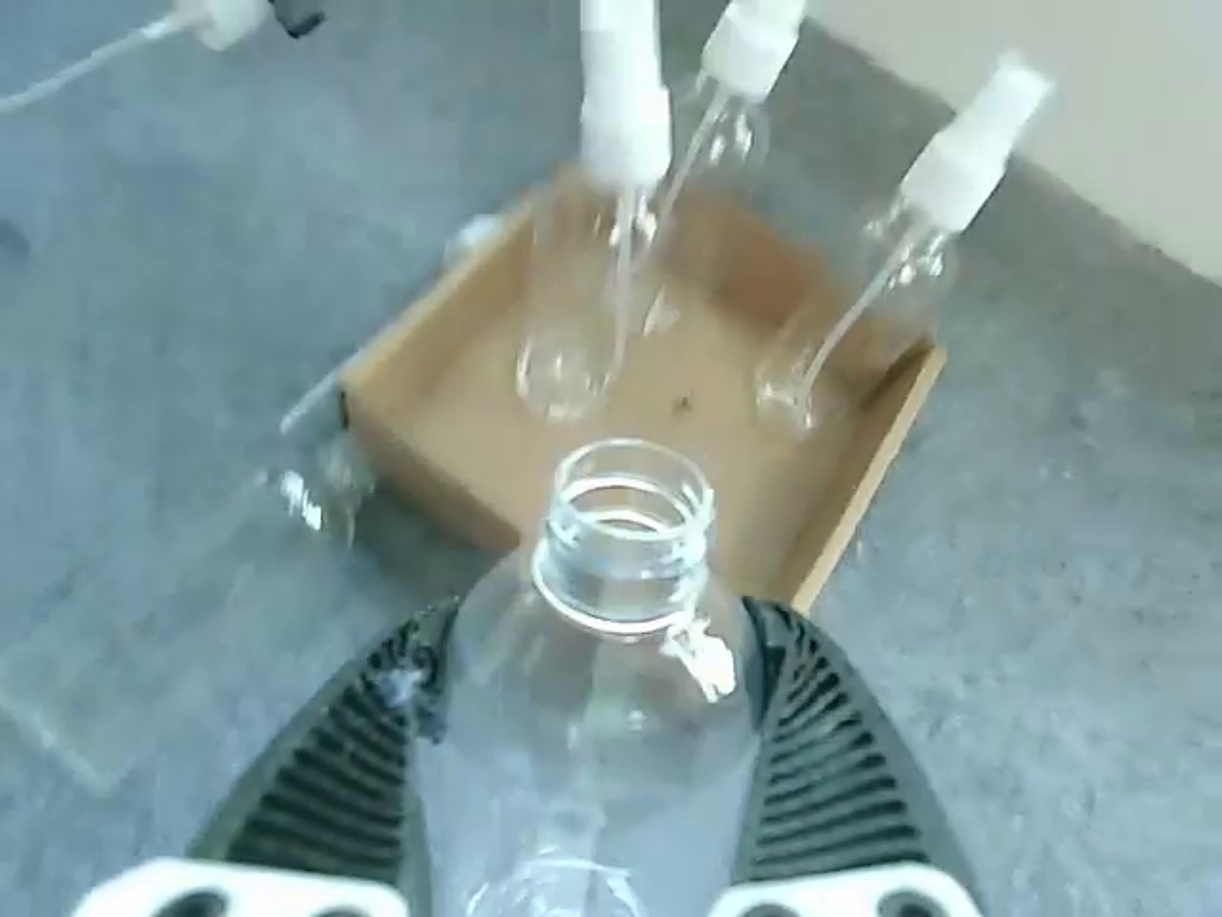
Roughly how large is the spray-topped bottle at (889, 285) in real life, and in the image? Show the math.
Physical size ≈ 15.0 cm
Opposite edges: (777, 427), (1050, 83)
Size in pixels = sqrt((1050 - 777)^2 + (427 - 83)^2) = 439 px
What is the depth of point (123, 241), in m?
0.307
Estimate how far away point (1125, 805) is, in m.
0.294
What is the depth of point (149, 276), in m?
0.304
